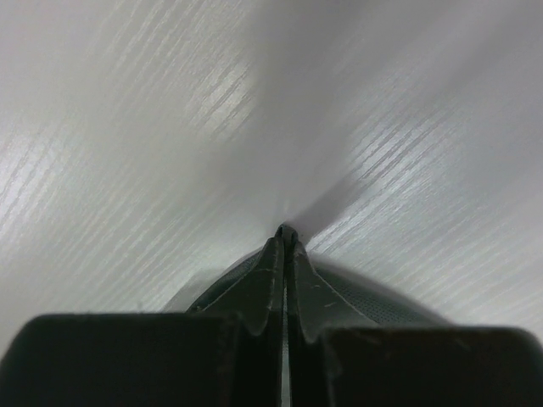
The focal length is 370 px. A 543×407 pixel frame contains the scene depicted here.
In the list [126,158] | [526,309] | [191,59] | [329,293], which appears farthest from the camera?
[526,309]

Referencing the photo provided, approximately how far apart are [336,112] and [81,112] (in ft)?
0.29

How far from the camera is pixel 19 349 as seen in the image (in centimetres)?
3.3

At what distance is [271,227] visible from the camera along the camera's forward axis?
0.15 m

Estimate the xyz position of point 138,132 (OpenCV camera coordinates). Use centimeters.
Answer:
(-4.7, -2.5, 13.1)

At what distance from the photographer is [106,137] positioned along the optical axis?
133mm

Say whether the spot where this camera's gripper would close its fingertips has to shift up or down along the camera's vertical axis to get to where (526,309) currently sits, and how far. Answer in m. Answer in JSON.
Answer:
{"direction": "down", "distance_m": 0.028}

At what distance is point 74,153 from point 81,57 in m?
0.04

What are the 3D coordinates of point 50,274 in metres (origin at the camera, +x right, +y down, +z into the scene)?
(-0.104, 0.033, 0.175)

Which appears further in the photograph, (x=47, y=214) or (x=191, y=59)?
(x=47, y=214)

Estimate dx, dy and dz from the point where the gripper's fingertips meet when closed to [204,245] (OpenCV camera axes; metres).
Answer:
(-0.034, -0.002, 0.007)

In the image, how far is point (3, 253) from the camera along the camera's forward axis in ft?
0.56

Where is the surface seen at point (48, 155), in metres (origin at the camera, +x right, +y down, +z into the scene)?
(-0.084, -0.018, 0.140)

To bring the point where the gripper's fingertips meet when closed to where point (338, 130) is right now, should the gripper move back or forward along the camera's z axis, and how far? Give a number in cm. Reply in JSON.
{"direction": "back", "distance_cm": 2.6}

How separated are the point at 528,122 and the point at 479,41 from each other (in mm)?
33

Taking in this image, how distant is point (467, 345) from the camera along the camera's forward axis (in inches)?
1.23

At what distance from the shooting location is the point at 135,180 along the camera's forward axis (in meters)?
0.14

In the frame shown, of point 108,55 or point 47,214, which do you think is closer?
point 108,55

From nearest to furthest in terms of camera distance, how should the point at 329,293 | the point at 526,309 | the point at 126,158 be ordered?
the point at 329,293 → the point at 126,158 → the point at 526,309

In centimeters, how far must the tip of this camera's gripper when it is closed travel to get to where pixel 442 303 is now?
7.6

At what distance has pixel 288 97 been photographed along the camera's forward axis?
11.9 centimetres

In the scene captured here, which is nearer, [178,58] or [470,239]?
[178,58]

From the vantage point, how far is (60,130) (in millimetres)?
134

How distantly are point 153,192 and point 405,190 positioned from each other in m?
0.10

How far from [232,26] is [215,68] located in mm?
14

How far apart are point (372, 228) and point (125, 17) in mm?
112

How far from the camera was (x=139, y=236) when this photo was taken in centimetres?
15.6
